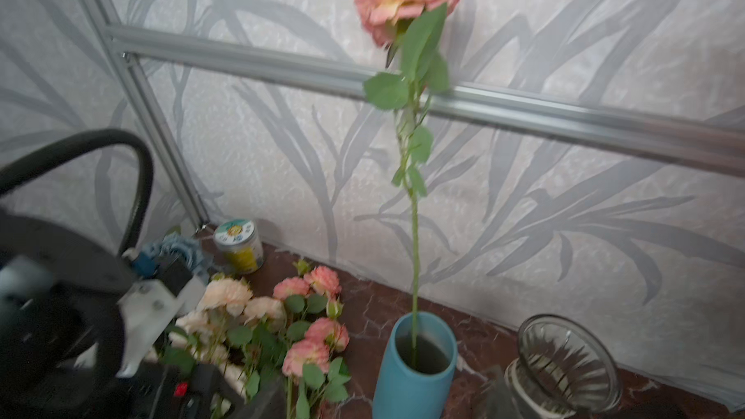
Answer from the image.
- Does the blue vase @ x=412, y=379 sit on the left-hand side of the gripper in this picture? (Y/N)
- N
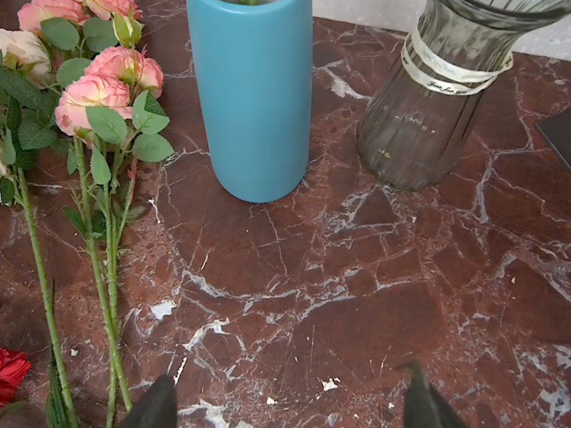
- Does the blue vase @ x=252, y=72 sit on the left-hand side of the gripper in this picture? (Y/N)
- Y
